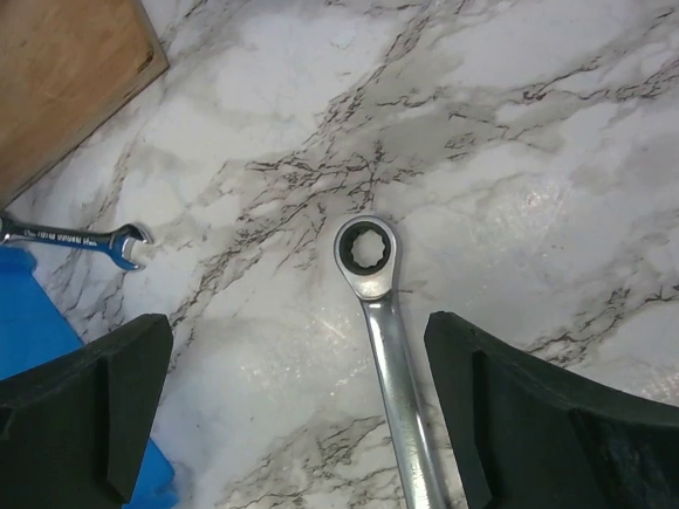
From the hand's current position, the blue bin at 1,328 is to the left.
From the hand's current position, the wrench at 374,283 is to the right.
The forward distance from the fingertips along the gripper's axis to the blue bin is 6.3 centimeters.
